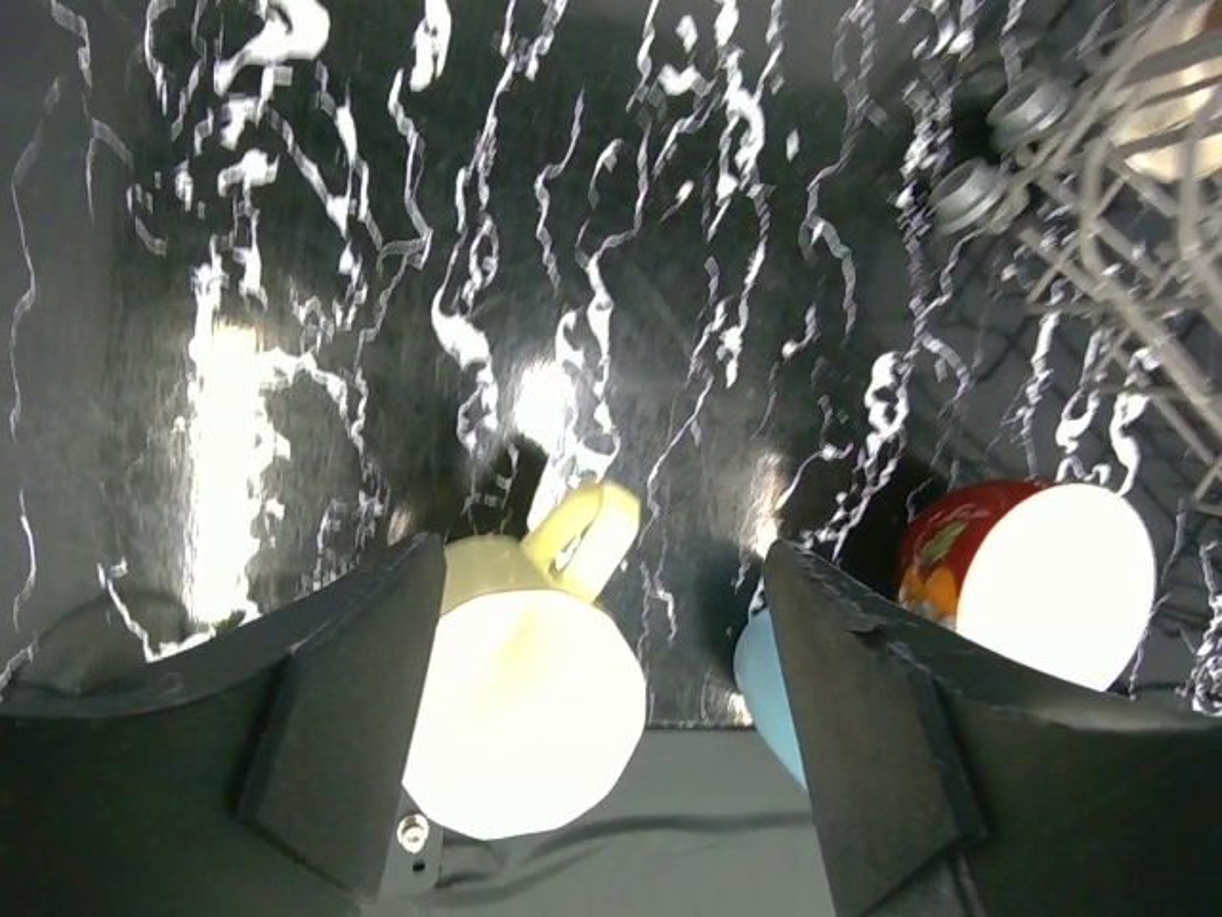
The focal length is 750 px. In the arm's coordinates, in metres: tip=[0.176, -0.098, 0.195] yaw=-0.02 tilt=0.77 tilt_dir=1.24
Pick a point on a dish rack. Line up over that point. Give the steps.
Dish rack: at (1104, 144)
Going straight down, the gripper lands at: (488, 448)
Error right in the image ≈ 0.278 m
Error up in the image ≈ 0.142 m
Image right, in the arm's axes = (cos(yaw), sin(yaw)) = (cos(-0.02), sin(-0.02)) = (1.000, -0.020)
Image up, in the arm's axes = (-sin(yaw), cos(yaw)) = (0.020, 1.000)
Move = error right × image right + error up × image up = 0.278 × (1.000, -0.020) + 0.142 × (0.020, 1.000) = (0.281, 0.136) m
New position = tip + move = (0.176, -0.098) + (0.281, 0.136) = (0.457, 0.038) m
Distance to move = √(0.281² + 0.136²) = 0.312 m
Lined up already (within 0.02 m)? 0.312 ≥ 0.02, so no
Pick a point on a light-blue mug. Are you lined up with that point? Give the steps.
Light-blue mug: at (757, 660)
Going straight down, the gripper lands at: (488, 448)
Error right in the image ≈ 0.121 m
Error up in the image ≈ -0.101 m
Image right, in the arm's axes = (cos(yaw), sin(yaw)) = (cos(-0.02), sin(-0.02)) = (1.000, -0.020)
Image up, in the arm's axes = (-sin(yaw), cos(yaw)) = (0.020, 1.000)
Move = error right × image right + error up × image up = 0.121 × (1.000, -0.020) + (-0.101) × (0.020, 1.000) = (0.119, -0.103) m
New position = tip + move = (0.176, -0.098) + (0.119, -0.103) = (0.295, -0.201) m
Distance to move = √(0.119² + (-0.103)²) = 0.157 m
Lined up (within 0.02 m)? 0.157 ≥ 0.02, so no
